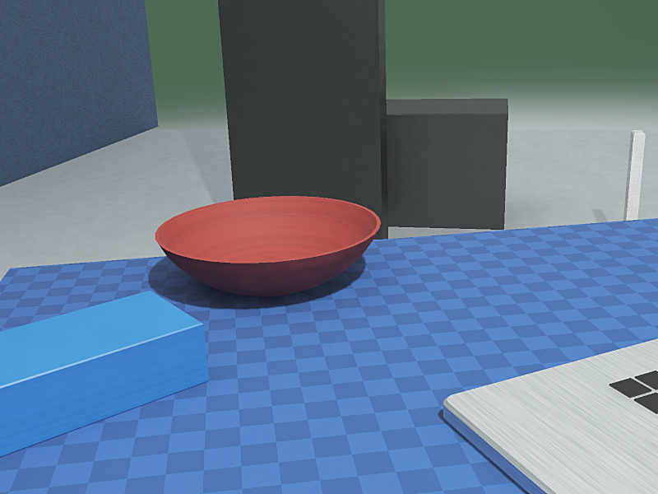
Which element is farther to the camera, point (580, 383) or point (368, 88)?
point (368, 88)

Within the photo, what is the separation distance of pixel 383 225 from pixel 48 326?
2.219 m

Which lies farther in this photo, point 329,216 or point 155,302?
point 329,216

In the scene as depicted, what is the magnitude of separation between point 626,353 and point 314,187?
2.184m

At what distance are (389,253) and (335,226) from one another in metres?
0.055

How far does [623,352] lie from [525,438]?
0.401ft

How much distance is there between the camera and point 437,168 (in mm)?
2903

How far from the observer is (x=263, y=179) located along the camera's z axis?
2661 mm

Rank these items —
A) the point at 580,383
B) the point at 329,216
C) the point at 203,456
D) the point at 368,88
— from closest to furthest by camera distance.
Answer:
the point at 203,456 < the point at 580,383 < the point at 329,216 < the point at 368,88

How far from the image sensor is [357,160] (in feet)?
8.434

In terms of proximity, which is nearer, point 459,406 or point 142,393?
point 459,406

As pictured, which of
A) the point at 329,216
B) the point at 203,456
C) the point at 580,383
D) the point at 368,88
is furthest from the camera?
the point at 368,88

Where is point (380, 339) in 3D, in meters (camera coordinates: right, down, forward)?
(0.036, 0.064, 0.536)

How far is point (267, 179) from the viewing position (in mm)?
2658

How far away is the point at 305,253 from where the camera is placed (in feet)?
2.290

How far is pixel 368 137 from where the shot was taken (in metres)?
2.537

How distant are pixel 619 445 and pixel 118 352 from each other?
0.274 metres

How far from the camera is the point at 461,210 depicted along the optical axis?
115.54 inches

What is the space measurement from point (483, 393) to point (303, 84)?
2.183 metres

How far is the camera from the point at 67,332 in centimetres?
47.0

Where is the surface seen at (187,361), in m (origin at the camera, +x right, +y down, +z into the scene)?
(-0.087, 0.070, 0.475)

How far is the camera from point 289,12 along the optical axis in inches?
96.93

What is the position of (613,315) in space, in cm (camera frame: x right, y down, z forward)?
(20.5, 4.9, 55.9)
